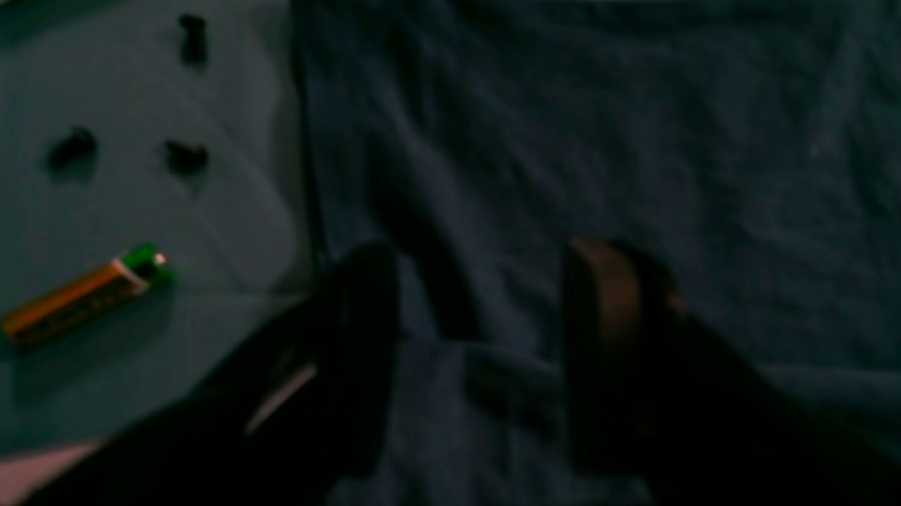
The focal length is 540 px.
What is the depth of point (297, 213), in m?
0.194
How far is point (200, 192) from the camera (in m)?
0.193
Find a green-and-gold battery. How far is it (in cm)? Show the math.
Pixel: (135, 271)
Edges: (8, 336), (166, 258)
Apparent size = √((166 - 8)² + (336 - 258)²) = 176 px
Actual size ≈ 5.4 cm
Depth = focal length · actual size / apparent size = 540 · 5.4 / 176 = 16.6 cm
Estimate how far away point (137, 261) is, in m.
0.177
